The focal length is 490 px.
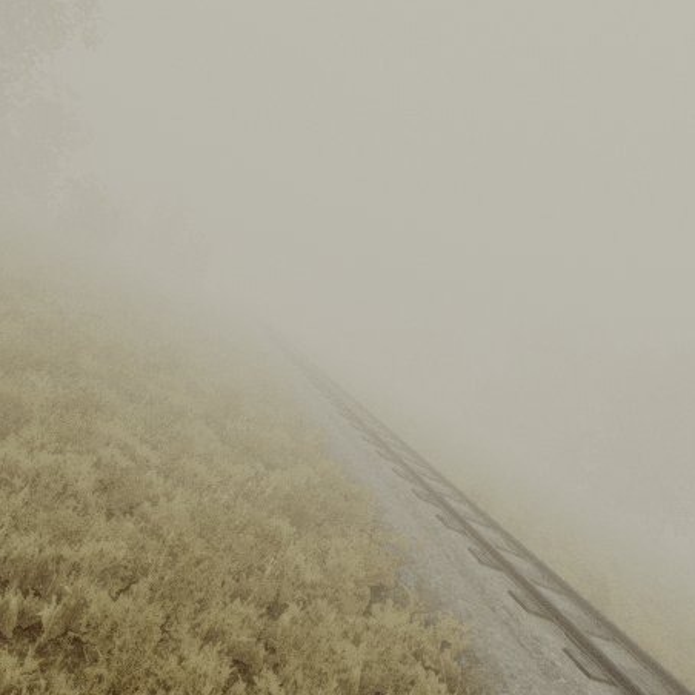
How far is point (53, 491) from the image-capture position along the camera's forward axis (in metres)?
4.70

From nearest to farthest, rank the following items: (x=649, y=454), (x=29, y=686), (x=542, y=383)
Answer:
(x=29, y=686) → (x=649, y=454) → (x=542, y=383)

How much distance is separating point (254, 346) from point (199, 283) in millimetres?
27514

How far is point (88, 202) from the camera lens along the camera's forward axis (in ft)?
96.2

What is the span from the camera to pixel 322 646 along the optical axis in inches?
151

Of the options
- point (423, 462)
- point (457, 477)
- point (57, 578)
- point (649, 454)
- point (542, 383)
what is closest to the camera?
point (57, 578)

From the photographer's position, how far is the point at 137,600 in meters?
3.62

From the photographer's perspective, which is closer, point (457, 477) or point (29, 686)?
point (29, 686)

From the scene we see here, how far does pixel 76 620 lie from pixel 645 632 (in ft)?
35.9

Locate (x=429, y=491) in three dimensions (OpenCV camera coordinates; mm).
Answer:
(1853, 3249, 10649)

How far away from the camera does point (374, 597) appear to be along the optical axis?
6.16 metres

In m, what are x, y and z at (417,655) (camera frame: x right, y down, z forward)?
(0.78, 3.46, 5.12)

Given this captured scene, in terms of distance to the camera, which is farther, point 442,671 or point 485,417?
point 485,417

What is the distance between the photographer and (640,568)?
20.5 metres

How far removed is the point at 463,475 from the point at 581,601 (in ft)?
34.5

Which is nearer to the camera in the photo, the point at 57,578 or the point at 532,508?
the point at 57,578

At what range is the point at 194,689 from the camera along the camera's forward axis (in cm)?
329

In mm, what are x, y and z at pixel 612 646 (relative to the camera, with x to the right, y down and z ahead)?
(4109, 4631, 6966)
